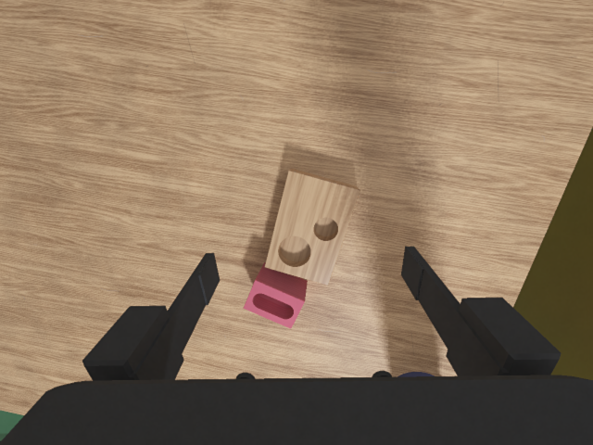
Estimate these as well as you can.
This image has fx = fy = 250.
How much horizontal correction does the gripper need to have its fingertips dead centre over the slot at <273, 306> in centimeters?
approx. 14cm
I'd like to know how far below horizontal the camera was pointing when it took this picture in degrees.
approx. 73°
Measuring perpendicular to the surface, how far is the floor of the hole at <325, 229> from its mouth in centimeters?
approx. 2cm
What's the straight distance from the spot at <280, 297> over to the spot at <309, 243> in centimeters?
approx. 8cm
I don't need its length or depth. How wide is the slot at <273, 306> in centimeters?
approx. 2cm
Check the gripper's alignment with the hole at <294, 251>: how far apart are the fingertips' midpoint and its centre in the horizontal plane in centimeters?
approx. 7cm
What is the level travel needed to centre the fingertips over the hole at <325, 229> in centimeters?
approx. 4cm
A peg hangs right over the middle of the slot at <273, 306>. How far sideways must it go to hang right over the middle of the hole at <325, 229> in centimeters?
approx. 12cm
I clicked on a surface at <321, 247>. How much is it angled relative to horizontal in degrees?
approx. 0°
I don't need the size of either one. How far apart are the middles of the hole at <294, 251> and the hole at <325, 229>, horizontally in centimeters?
approx. 5cm
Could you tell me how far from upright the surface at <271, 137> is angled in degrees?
approx. 90°
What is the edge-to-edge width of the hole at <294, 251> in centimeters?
approx. 4cm
